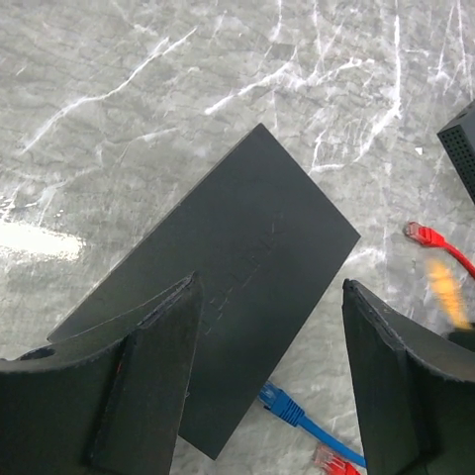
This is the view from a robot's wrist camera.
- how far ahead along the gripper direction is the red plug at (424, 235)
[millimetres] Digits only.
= 123
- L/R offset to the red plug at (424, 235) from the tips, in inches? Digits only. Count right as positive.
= +4.5
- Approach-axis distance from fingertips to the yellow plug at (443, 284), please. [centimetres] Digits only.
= 10.4
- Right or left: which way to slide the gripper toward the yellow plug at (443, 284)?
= right
